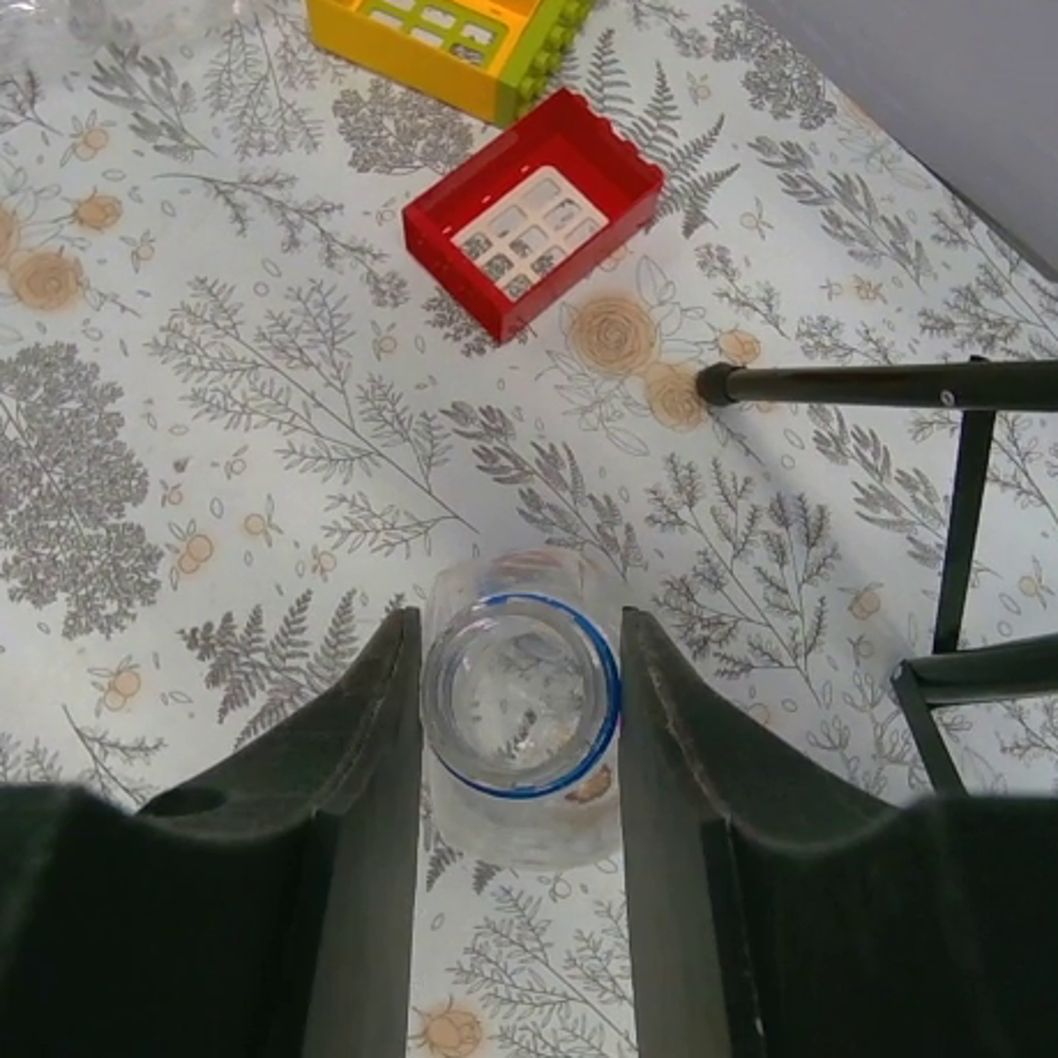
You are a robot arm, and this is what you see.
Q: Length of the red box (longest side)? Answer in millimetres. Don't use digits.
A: One hundred four millimetres
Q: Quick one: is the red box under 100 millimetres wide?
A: Yep
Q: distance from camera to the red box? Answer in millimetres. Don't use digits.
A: Four hundred twenty-one millimetres
